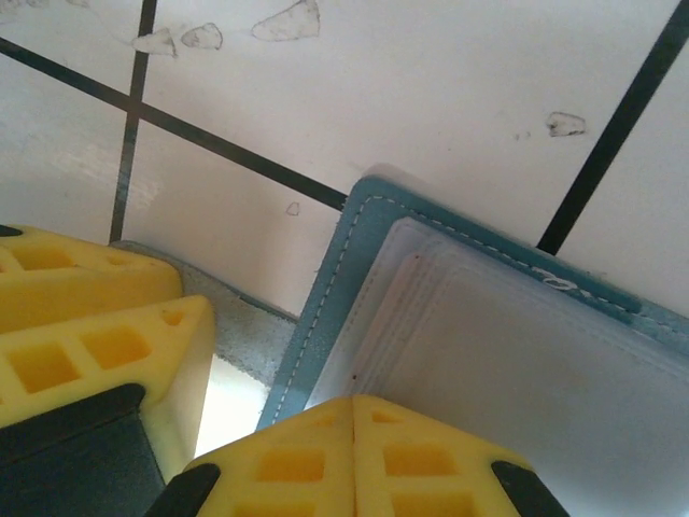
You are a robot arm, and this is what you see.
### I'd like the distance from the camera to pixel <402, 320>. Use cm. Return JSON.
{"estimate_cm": 8.8}

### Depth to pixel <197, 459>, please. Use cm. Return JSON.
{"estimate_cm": 6.6}

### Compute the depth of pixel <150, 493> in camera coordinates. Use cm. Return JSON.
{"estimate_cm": 7.8}

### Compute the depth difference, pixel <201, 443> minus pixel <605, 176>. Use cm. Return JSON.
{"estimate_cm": 5.5}

